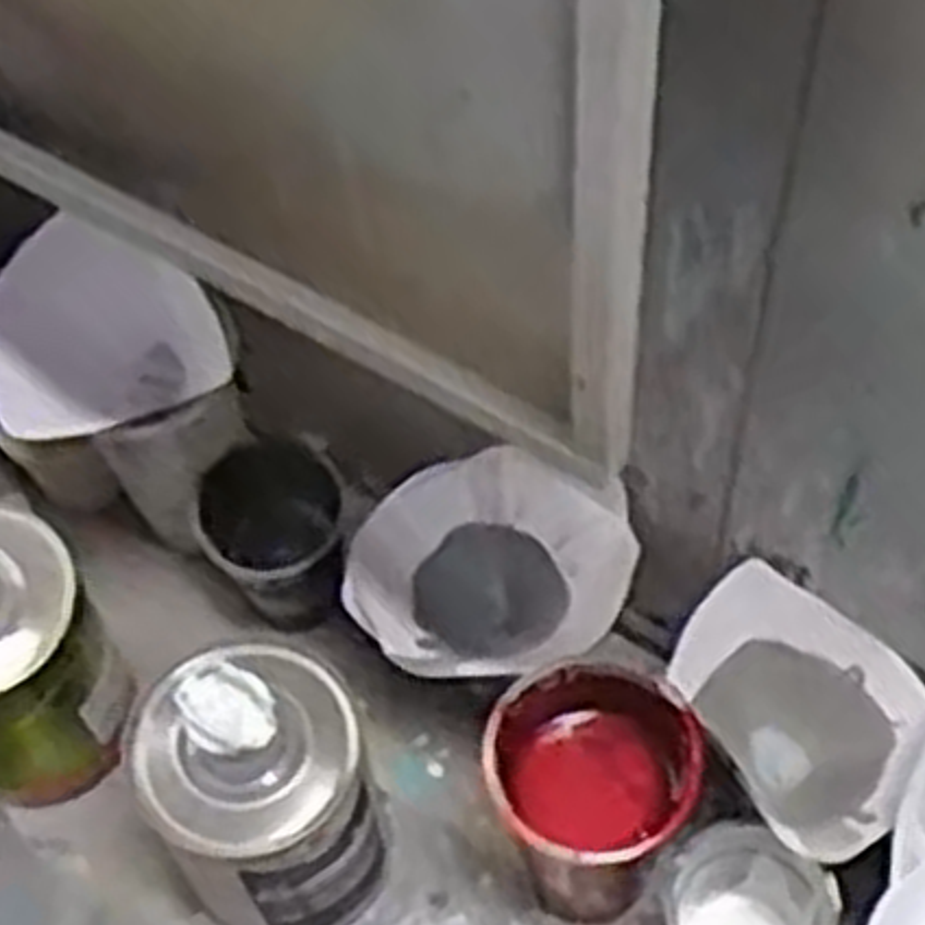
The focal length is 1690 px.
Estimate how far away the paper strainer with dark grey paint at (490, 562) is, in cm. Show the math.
Opposite edges: (345, 553), (640, 553)
Physical span ~ 13.8 cm
Span in pixels = 640 - 345 = 295 px
Distance from the camera = focal length * physical span / span in pixels = 1690 * 13.8 / 295 = 79.1 cm
